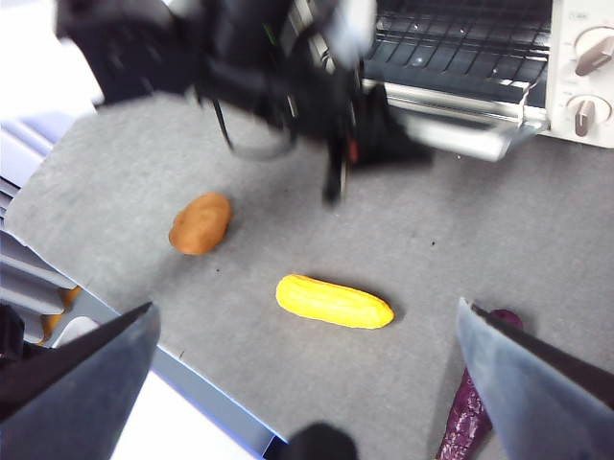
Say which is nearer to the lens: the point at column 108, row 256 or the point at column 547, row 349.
point at column 547, row 349
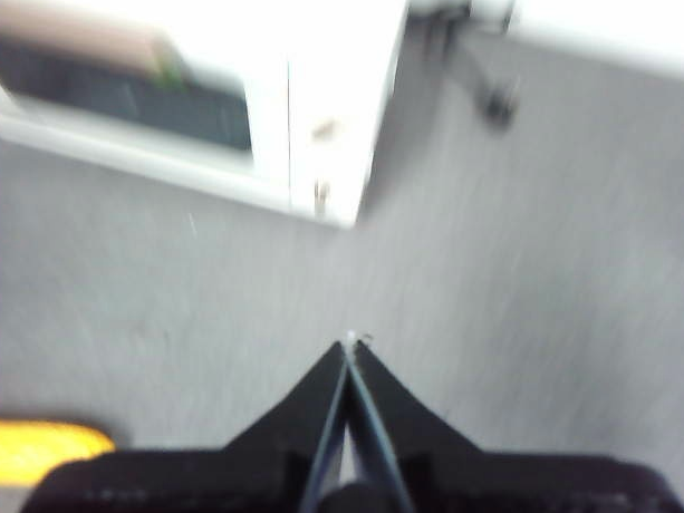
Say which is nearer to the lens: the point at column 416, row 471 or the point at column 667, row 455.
point at column 416, row 471
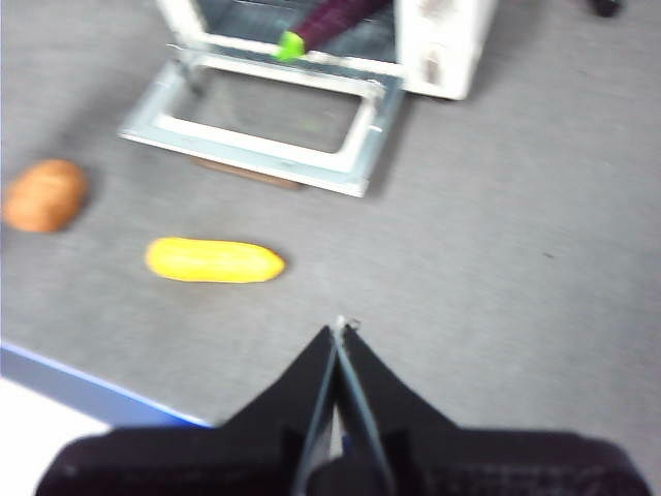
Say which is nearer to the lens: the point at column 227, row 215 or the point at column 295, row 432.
point at column 295, row 432
